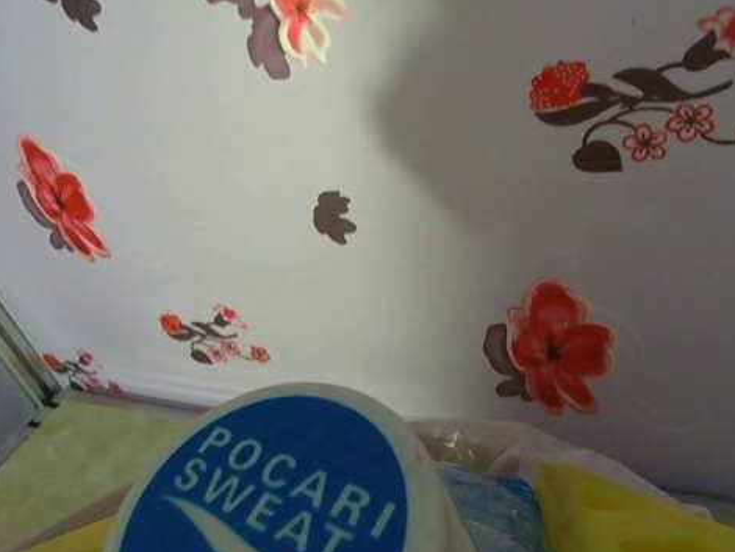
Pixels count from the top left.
1. What distance separates point (534, 376) from the camera? Round it.
About 43 centimeters
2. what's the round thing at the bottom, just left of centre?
a Pocari Sweat lid or container top
3. The point at (283, 524) or point (299, 374), which one's closer?
The point at (283, 524)
4. Where along the depth axis is point (114, 543), counting from the camera? Round it.
About 6 centimeters
5. Find the depth of point (108, 304). Round it.
About 59 centimeters
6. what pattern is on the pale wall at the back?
It has scattered red flowers with dark leaves.
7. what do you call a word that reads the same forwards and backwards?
It's called a palindrome.
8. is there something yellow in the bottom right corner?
yes, there is
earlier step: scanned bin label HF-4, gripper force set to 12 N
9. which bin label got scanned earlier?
The scanned bin label was HF-4.
